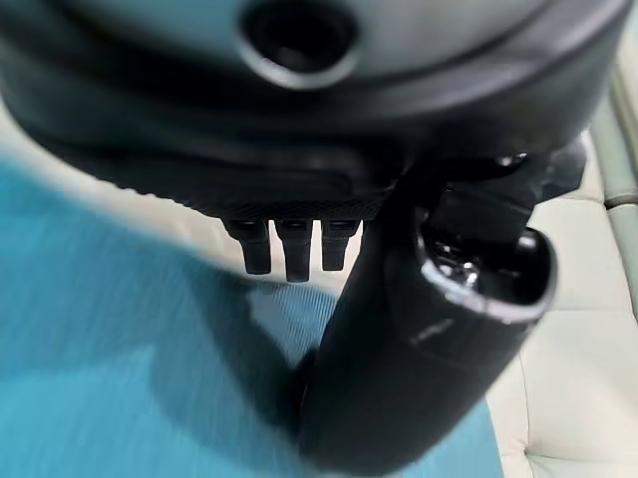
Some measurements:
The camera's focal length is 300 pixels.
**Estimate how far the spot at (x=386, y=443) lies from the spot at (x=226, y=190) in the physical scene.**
0.073 m

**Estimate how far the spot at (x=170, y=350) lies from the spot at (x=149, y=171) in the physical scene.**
0.068 m

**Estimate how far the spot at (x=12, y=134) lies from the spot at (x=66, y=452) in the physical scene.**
0.174 m

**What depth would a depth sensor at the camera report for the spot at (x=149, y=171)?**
0.060 m

